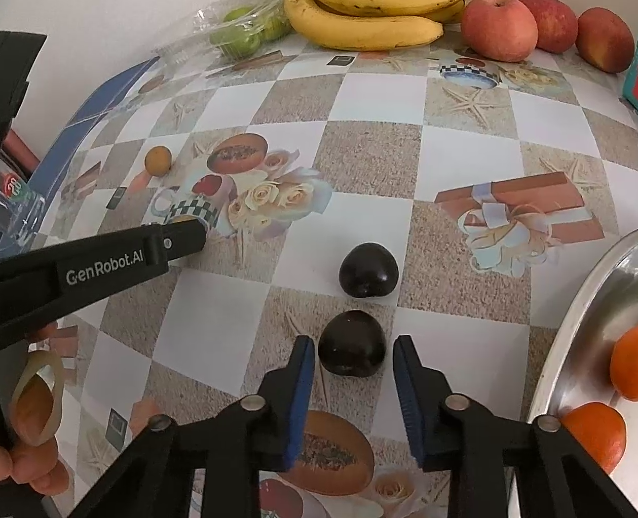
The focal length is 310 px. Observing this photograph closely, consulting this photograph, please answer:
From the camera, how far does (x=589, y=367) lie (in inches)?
3.82

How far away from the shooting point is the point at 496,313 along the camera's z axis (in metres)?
0.125

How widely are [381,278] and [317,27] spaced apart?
25.7 centimetres

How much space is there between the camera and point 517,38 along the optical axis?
16.7 centimetres

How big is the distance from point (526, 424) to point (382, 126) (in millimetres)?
186

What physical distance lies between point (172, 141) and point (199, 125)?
0.100ft

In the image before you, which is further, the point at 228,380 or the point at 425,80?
the point at 425,80

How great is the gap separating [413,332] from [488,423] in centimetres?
7.1

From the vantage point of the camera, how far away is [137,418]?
0.147 meters

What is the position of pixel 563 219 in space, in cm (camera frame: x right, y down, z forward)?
(13.4, -2.3, 13.2)

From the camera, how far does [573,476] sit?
4.0 centimetres

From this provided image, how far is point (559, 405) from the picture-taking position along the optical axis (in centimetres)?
9.3

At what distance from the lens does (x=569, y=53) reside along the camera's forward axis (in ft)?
0.649

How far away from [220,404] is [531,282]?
167mm

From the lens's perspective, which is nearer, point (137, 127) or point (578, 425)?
point (578, 425)

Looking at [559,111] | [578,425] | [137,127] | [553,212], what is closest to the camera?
[578,425]

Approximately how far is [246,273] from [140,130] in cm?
24.5

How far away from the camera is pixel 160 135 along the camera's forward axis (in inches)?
10.34

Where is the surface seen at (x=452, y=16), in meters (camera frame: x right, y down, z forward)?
(0.125, -0.244, 0.218)

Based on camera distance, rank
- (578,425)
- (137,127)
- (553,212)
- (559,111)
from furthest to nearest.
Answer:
(137,127) → (559,111) → (553,212) → (578,425)

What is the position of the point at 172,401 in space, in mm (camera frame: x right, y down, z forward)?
(-84, 78, 147)

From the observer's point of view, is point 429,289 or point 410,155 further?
point 410,155

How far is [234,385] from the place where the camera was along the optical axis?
143mm
